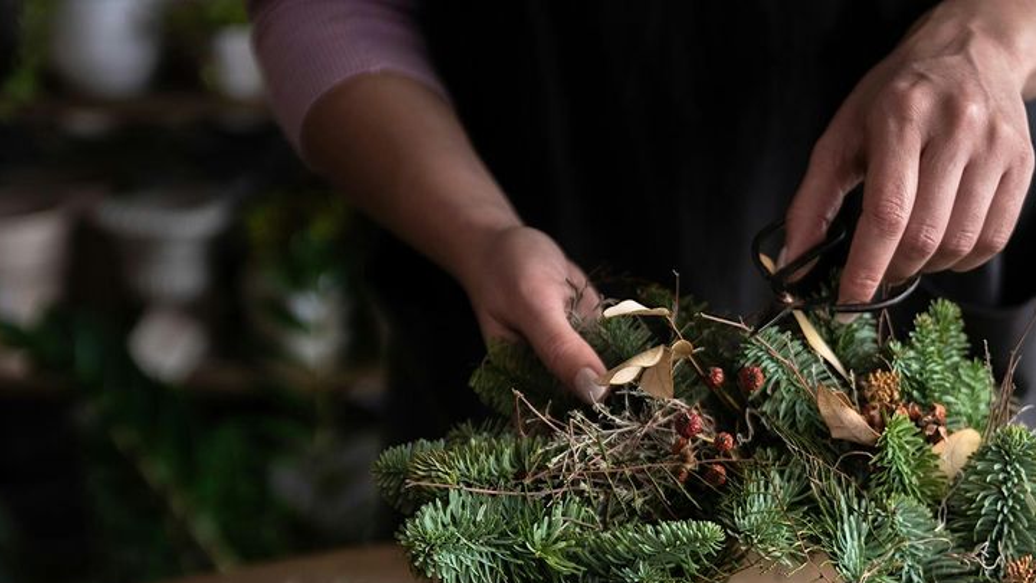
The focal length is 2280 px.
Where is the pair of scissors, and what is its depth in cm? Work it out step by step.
Location: (828, 265)
Edge pixels: (753, 259), (915, 287)
Size in pixels = √((915 − 753)² + (287 − 259)²) = 164 px
Actual size ≈ 7.3 cm
Distance = focal length × actual size / size in pixels = 2280 × 7.3 / 164 = 101.5 cm
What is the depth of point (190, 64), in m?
2.12
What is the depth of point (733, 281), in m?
1.27
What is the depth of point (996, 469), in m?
0.97
